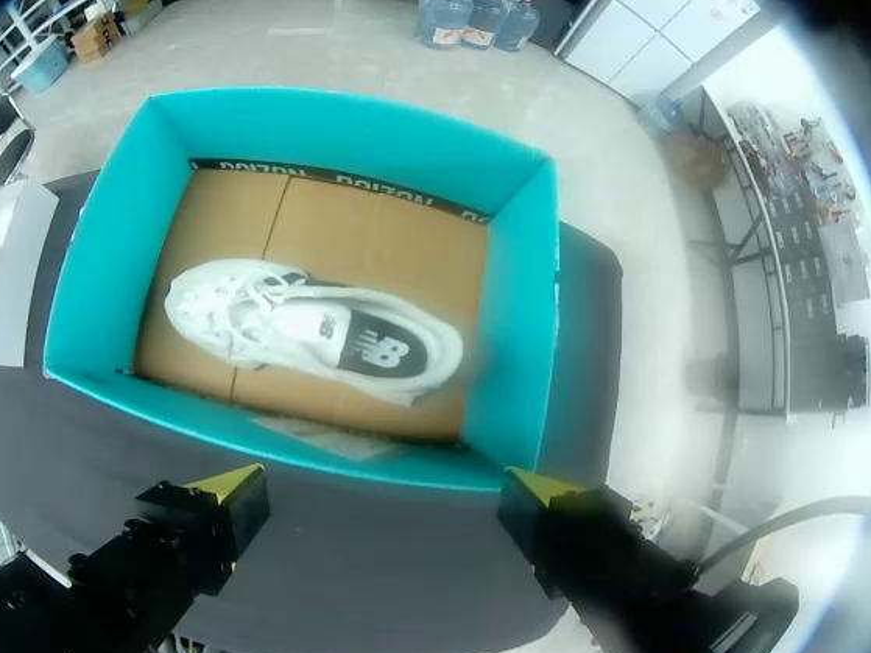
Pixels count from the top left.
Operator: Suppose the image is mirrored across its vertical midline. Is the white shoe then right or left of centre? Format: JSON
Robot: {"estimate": "right"}
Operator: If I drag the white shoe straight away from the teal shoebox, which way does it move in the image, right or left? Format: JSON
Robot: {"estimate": "left"}
